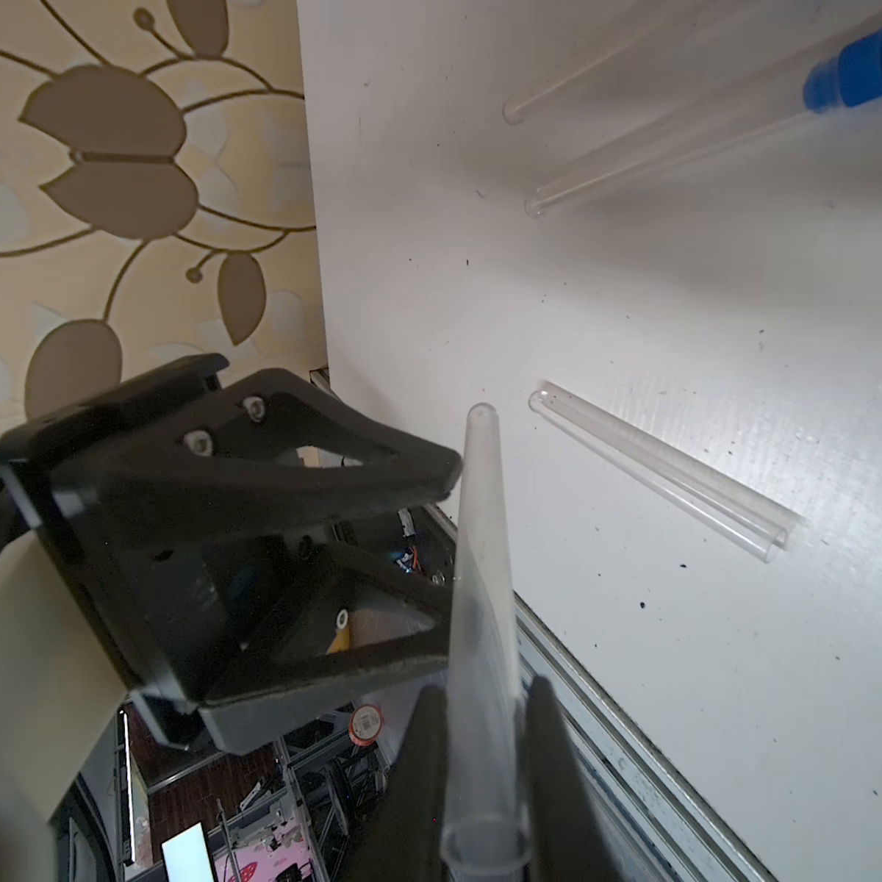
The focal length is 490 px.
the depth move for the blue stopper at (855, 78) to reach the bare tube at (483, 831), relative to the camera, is closer
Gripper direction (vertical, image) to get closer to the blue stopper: up.
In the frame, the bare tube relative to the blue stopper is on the left.
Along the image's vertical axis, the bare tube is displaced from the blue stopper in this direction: down.
